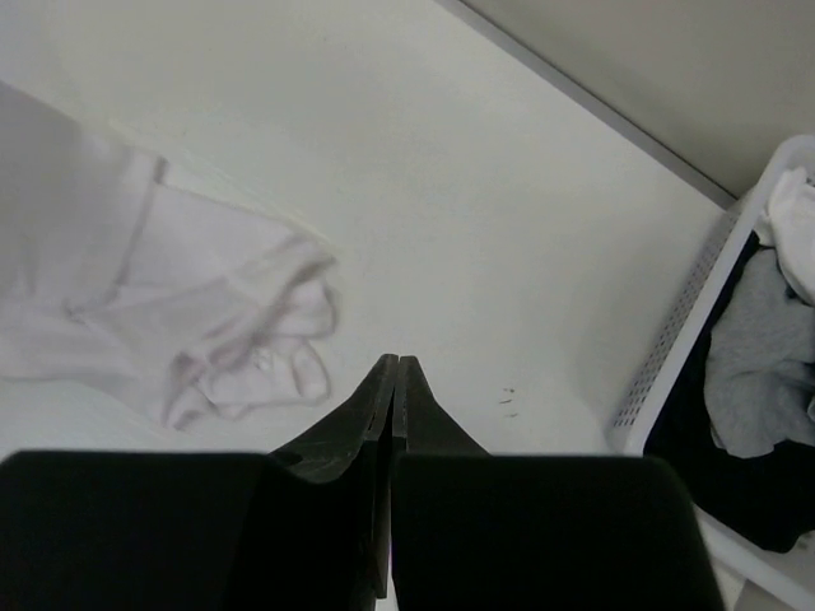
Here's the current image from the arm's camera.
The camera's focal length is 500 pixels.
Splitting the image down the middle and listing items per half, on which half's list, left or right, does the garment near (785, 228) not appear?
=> left
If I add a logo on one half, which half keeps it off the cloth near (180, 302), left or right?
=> right
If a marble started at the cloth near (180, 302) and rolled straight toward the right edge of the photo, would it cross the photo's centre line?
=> yes
